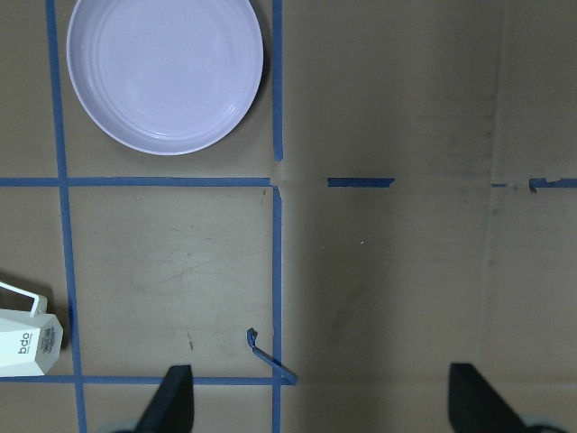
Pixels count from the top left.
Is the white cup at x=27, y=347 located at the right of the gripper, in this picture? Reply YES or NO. NO.
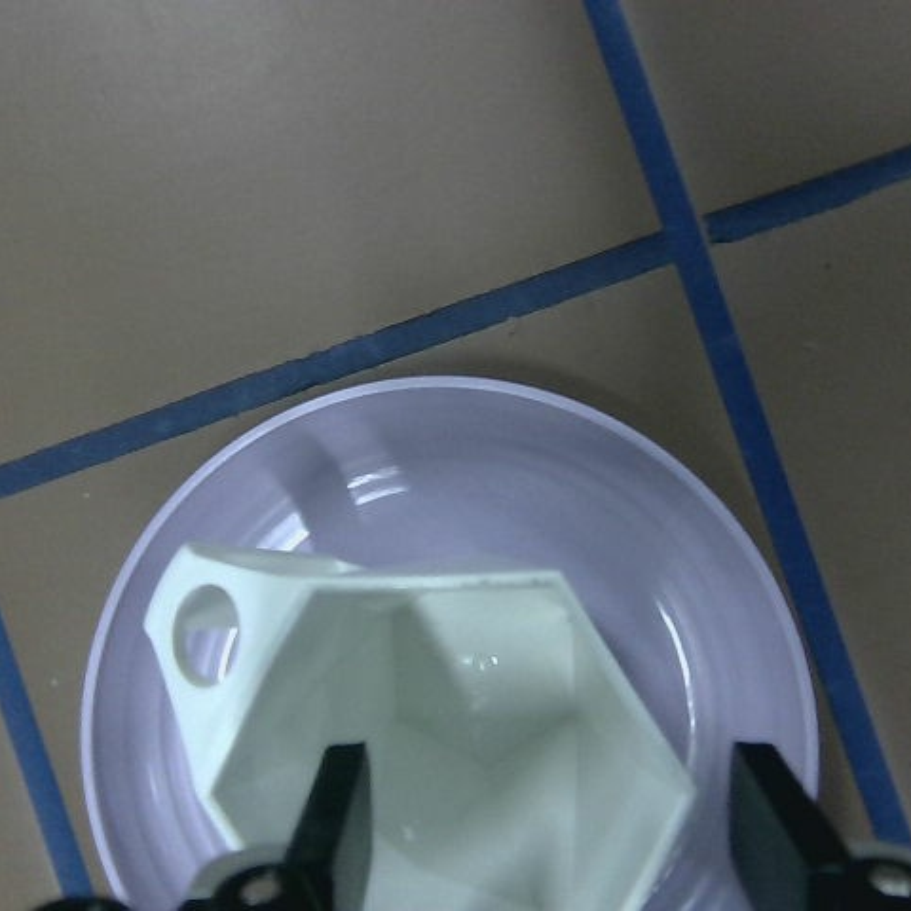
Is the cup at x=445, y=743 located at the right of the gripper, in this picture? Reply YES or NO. NO.
